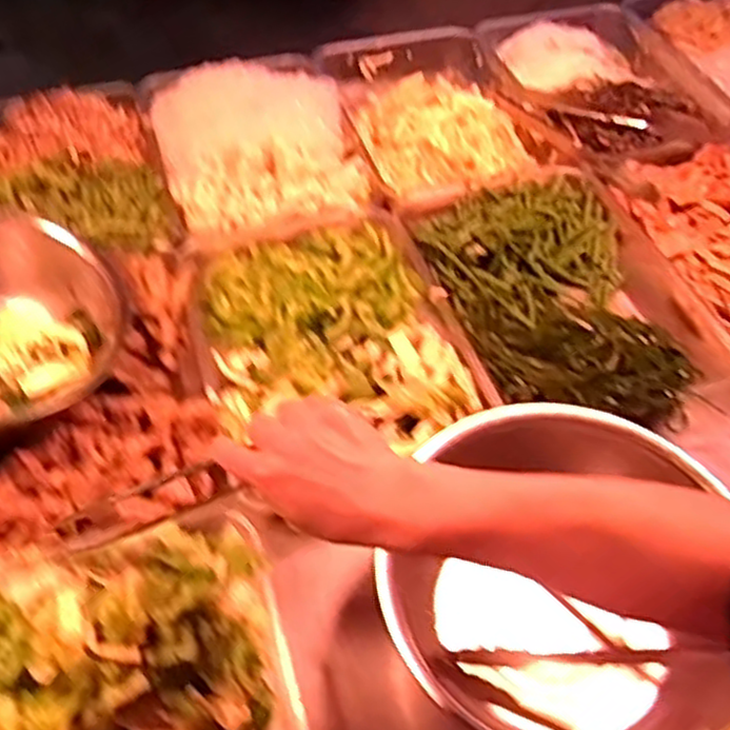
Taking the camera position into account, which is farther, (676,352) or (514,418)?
(676,352)

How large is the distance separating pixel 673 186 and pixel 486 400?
422mm

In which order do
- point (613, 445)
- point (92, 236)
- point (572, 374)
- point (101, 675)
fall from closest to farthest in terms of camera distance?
point (101, 675) → point (613, 445) → point (572, 374) → point (92, 236)

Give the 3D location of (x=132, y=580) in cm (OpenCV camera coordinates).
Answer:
(-17.1, 15.8, 57.7)

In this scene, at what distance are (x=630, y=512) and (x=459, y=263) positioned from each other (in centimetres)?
49.3

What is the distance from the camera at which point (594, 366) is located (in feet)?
2.50

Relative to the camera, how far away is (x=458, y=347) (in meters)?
0.80

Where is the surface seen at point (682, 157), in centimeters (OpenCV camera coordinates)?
(40.6, -26.7, 102.1)

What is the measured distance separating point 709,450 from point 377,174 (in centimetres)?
48.2

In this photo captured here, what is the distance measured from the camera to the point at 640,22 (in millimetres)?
1193

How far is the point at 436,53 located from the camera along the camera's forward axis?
1167 mm

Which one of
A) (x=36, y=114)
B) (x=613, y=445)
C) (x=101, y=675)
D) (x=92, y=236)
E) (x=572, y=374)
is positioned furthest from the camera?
(x=36, y=114)

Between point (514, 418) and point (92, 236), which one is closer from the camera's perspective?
point (514, 418)

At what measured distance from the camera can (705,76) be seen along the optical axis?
3.643 ft

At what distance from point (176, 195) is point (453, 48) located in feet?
1.63

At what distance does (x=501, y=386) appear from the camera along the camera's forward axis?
773 millimetres

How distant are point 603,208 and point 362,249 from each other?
28.5 centimetres

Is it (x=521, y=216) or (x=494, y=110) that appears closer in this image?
(x=521, y=216)

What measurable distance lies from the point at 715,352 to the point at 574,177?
278 mm

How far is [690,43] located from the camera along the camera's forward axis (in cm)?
120.1

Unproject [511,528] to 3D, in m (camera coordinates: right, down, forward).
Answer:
(0.082, 0.092, 0.451)

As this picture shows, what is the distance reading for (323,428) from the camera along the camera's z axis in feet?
1.60

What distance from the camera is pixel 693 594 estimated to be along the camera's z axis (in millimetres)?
430
